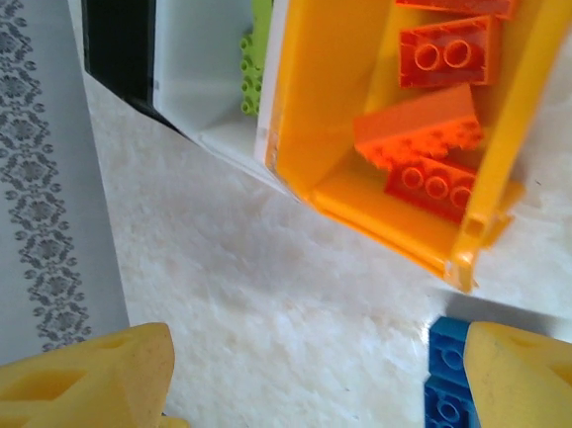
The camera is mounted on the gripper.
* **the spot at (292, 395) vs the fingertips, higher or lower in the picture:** lower
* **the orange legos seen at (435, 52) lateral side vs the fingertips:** right
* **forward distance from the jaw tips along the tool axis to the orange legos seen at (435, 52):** 153 mm
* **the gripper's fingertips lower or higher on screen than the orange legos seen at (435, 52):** lower
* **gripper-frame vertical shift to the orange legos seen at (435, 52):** up 51 mm
